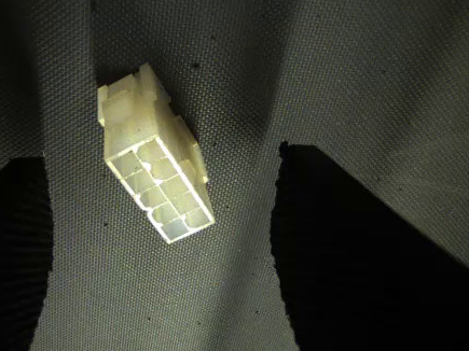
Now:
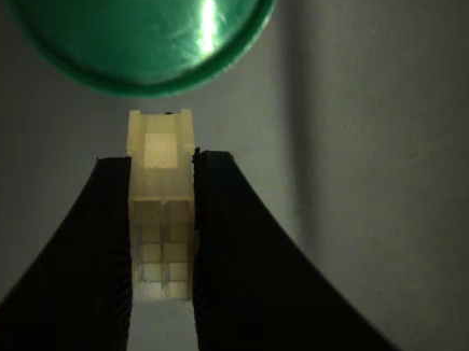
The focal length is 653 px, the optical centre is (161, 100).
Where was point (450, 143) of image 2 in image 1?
out of view
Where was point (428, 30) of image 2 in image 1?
out of view
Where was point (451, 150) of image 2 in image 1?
out of view
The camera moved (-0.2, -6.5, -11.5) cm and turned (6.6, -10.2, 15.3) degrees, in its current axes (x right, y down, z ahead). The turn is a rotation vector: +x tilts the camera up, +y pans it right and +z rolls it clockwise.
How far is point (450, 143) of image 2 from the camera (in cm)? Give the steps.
Match in image 1: out of view, so can't triangulate
Depth ≈ 27.8 cm
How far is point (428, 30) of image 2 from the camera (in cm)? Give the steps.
Match in image 1: out of view, so can't triangulate
Depth ≈ 25.5 cm
